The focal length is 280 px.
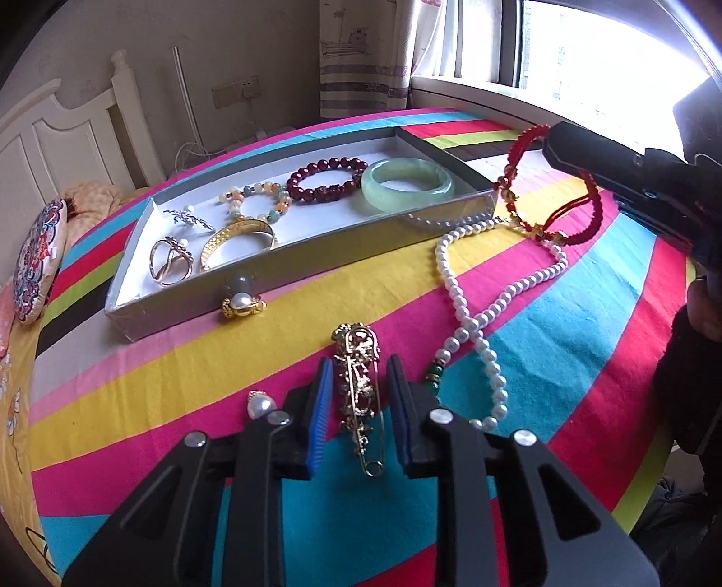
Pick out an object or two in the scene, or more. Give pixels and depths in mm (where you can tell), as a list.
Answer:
- gold brooch [358, 388]: 121 mm
- pearl necklace [474, 320]
- pale bead bracelet [255, 201]
- green bangle [406, 186]
- gold bangle [237, 239]
- silver brooch [189, 219]: 200 mm

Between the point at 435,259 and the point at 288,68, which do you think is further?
the point at 288,68

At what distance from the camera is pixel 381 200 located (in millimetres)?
201

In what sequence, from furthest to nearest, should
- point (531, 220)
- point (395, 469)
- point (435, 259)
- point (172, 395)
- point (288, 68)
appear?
point (288, 68) → point (531, 220) → point (435, 259) → point (172, 395) → point (395, 469)

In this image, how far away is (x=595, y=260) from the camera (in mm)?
174

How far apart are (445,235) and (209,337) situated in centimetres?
16.8

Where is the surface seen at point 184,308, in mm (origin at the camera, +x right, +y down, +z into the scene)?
(-108, 6, 147)

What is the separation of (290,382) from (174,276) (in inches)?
5.24

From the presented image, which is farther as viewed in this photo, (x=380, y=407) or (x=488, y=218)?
(x=488, y=218)

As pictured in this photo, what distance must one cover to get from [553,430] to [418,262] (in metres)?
0.130

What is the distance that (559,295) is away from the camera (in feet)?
0.504

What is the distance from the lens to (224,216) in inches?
8.98

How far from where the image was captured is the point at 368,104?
696 millimetres

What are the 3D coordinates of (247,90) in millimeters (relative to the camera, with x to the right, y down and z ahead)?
(-412, -759, 749)

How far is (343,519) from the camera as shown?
3.44 inches

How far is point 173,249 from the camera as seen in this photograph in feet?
0.573

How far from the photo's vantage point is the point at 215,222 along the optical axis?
8.76 inches

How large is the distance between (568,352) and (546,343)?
0.054ft
